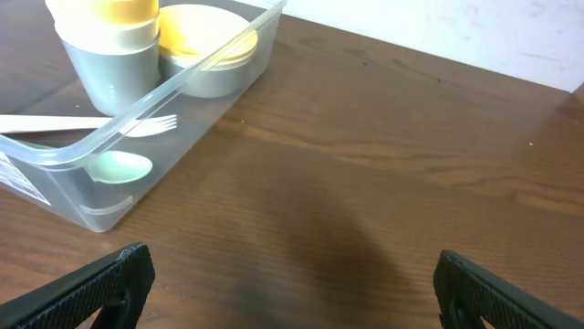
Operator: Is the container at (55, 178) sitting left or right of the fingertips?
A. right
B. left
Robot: B.
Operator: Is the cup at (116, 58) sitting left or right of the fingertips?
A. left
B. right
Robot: A.
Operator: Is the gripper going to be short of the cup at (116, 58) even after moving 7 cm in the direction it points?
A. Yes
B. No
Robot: A.
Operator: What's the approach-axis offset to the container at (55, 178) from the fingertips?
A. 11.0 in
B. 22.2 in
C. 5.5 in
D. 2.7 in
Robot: D.
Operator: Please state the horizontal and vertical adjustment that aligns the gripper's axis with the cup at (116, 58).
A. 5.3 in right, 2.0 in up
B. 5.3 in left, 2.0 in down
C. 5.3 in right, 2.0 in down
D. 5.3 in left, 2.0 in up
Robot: D.
